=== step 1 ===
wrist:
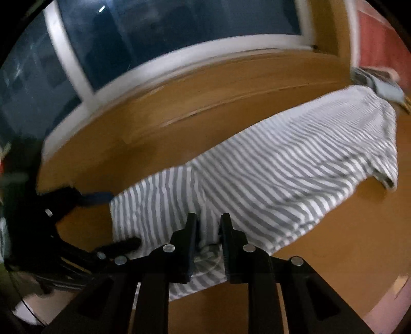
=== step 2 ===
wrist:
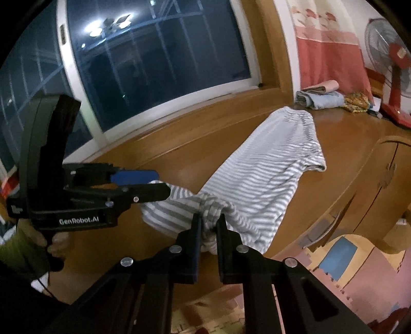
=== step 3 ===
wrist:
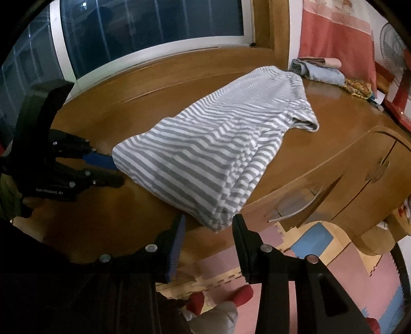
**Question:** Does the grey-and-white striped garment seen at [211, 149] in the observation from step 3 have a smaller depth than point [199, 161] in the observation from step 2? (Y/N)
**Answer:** Y

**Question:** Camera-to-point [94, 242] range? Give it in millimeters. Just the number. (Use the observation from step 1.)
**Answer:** 214

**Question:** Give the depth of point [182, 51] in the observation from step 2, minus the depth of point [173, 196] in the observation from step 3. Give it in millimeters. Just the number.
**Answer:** 276

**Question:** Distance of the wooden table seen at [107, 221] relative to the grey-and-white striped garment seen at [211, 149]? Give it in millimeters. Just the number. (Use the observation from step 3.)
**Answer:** 158

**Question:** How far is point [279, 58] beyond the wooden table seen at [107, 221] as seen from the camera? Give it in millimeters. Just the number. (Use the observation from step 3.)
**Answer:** 257

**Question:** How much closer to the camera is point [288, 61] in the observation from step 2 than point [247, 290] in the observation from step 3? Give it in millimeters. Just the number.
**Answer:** 155

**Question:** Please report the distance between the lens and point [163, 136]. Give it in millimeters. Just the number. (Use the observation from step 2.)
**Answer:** 466

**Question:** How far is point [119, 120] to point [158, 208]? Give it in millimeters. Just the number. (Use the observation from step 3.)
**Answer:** 261

